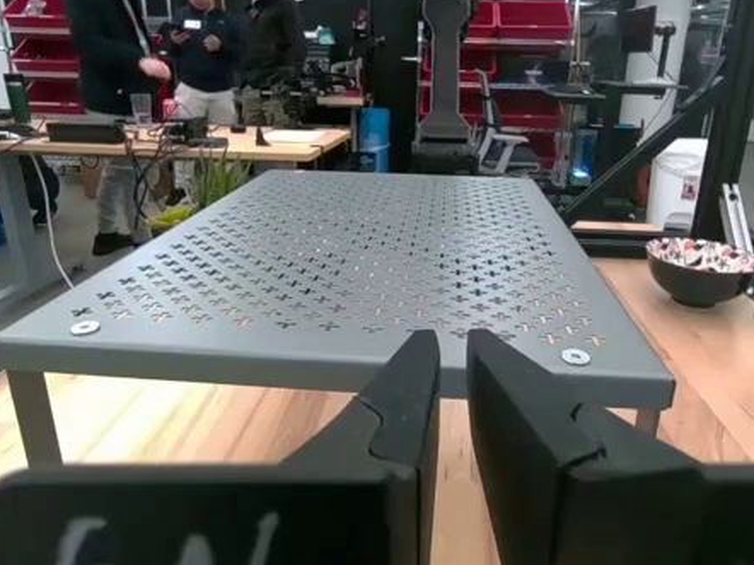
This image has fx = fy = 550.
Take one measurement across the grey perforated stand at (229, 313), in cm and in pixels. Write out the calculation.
Actual span: about 23.5 cm
Endpoints: (7, 326), (610, 291)
Span in pixels = sqrt((610 - 7)^2 + (326 - 291)^2) = 604 px
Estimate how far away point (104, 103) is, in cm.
226.2
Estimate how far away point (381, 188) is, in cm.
41.4
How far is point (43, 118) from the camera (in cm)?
244.3
